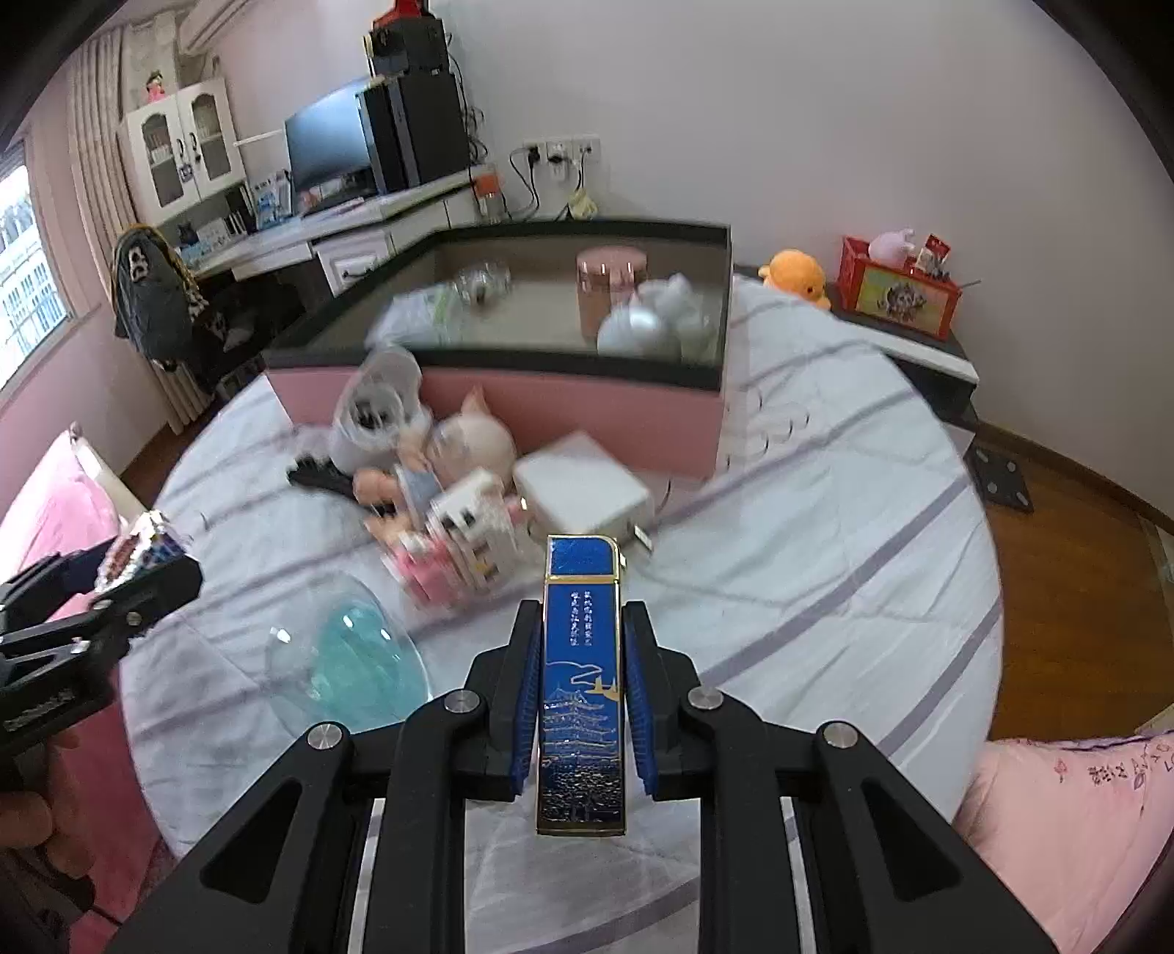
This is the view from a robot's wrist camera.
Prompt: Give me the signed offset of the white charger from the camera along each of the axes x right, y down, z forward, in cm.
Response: [0.0, -0.6, 18.1]

